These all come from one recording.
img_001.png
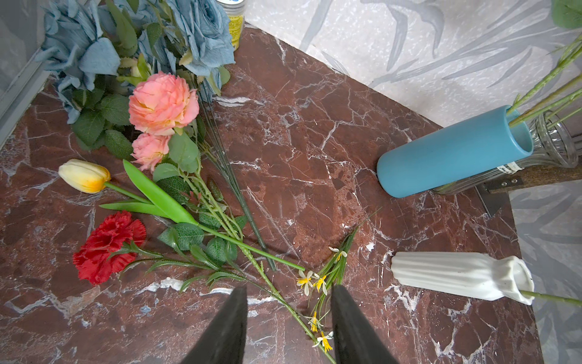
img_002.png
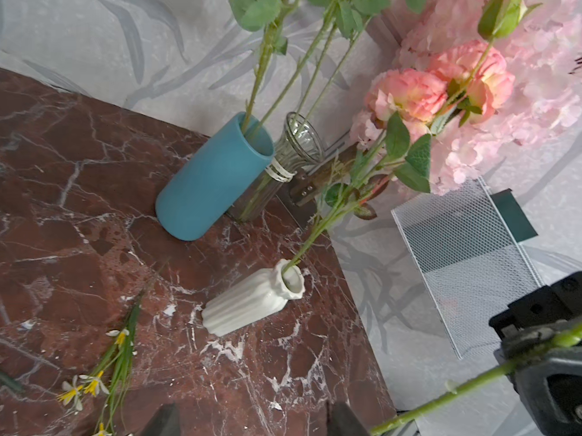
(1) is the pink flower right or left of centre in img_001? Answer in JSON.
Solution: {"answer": "left"}
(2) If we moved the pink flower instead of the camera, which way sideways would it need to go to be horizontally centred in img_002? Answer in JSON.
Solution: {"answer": "left"}
